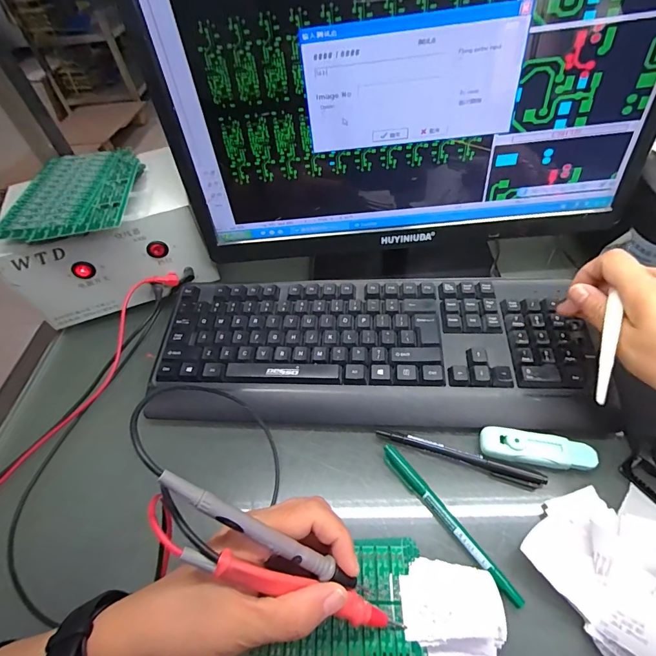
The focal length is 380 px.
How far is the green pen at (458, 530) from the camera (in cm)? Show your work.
Opposite edges: (383, 446), (521, 608)
Real span across the line of sight: about 16.7 cm
Span in pixels = sqrt((521 - 383)^2 + (608 - 446)^2) = 213 px
Depth = focal length * real span / span in pixels = 380 * 16.7 / 213 = 29.8 cm
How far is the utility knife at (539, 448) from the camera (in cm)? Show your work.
Opposite edges: (479, 440), (599, 459)
Real span across the line of sight: about 10.2 cm
Span in pixels = sqrt((599 - 479)^2 + (459 - 440)^2) = 121 px
Depth = focal length * real span / span in pixels = 380 * 10.2 / 121 = 32.0 cm
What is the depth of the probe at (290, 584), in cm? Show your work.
Opposite edges: (183, 549), (404, 626)
Real span across the line of sight: about 13.2 cm
Span in pixels = sqrt((404 - 183)^2 + (626 - 549)^2) = 234 px
Depth = focal length * real span / span in pixels = 380 * 13.2 / 234 = 21.4 cm
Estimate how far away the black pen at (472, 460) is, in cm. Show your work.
Opposite edges: (375, 432), (547, 484)
Real span across the line of sight: about 15.5 cm
Span in pixels = sqrt((547 - 375)^2 + (484 - 432)^2) = 180 px
Depth = focal length * real span / span in pixels = 380 * 15.5 / 180 = 32.7 cm
